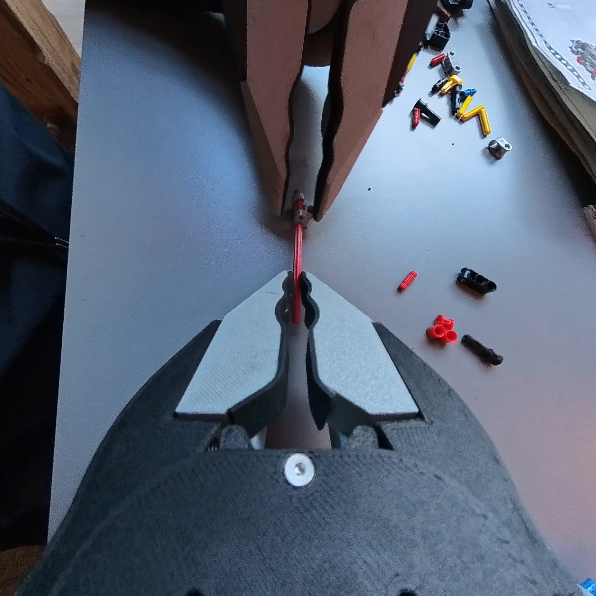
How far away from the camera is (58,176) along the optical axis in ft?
0.568

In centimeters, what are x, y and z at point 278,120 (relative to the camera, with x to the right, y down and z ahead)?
(-0.9, -8.6, 12.1)

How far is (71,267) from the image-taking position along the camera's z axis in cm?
14.4

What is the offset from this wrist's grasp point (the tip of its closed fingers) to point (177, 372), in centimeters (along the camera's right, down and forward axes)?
(-3.6, 3.6, -7.8)

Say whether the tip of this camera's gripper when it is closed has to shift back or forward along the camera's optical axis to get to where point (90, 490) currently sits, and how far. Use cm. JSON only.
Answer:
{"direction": "back", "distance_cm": 10.3}

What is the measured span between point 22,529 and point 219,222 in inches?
10.68

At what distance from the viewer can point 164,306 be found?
0.477ft

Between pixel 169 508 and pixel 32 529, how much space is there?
26.7 centimetres

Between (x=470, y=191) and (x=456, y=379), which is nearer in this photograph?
(x=456, y=379)

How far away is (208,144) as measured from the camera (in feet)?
0.573

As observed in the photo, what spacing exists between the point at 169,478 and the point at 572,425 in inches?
8.88

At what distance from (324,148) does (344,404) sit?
0.134 metres

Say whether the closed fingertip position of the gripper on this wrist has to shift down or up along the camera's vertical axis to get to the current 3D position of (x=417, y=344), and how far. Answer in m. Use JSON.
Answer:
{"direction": "down", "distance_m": 0.043}

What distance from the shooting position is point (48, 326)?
0.153 metres

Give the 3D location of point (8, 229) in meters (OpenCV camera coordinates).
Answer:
(-0.161, -0.038, 0.139)

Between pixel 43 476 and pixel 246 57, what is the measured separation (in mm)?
285

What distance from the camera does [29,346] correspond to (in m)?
0.148

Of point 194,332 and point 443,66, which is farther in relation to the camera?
point 443,66

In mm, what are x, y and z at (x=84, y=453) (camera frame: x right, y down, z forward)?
(-106, 77, 124)

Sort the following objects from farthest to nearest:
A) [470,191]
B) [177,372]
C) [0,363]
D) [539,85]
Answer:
[539,85] > [470,191] > [0,363] > [177,372]

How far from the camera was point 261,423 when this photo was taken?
2.81 inches

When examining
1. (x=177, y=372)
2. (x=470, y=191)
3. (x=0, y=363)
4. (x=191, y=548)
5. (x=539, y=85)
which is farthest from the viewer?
(x=539, y=85)

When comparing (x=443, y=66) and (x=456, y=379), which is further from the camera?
(x=443, y=66)

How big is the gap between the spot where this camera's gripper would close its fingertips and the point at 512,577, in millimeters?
132

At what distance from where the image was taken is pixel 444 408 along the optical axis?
6.6 cm

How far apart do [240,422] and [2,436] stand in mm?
195

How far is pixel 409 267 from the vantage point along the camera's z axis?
0.169m
